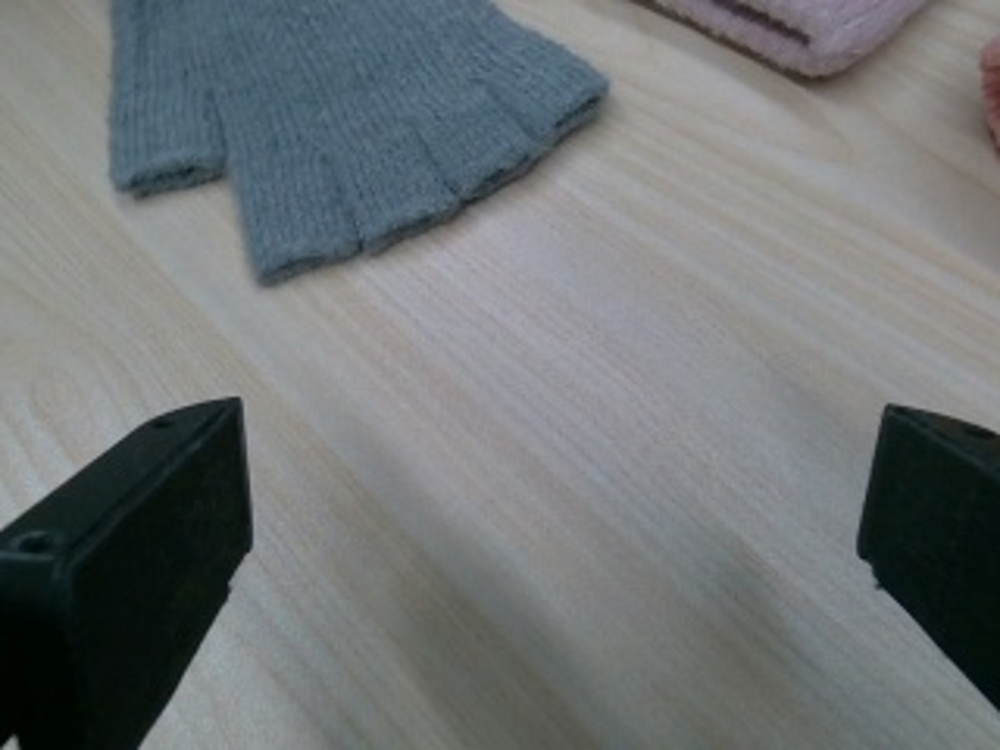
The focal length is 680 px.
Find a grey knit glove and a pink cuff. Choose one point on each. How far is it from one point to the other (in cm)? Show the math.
Grey knit glove: at (370, 107), depth ≈ 17.0 cm
Pink cuff: at (810, 35), depth ≈ 15.8 cm
Gap across the image ≈ 10.6 cm
Depth gap = 17.0 − 15.8 = 1.2 cm
Distance = √(gap across the image² + depth gap²) = √(10.6² + 1.2²) = 10.7 cm
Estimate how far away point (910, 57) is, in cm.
17.0
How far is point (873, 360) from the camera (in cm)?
13.6
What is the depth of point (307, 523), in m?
0.130
